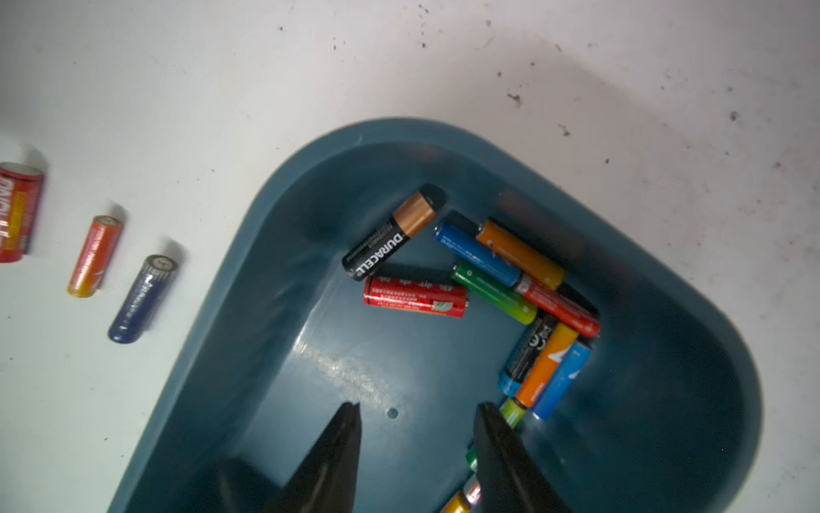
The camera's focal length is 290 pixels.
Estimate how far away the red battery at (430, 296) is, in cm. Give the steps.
Real size ≈ 5.0 cm
Edge pixels: (364, 288), (468, 302)
Size in pixels = √((468 − 364)² + (302 − 288)²) = 105 px
Distance = focal length × real size / size in pixels = 290 × 5.0 / 105 = 13.8 cm
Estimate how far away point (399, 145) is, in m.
0.078
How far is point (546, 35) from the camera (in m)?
0.122
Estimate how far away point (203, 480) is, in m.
0.154
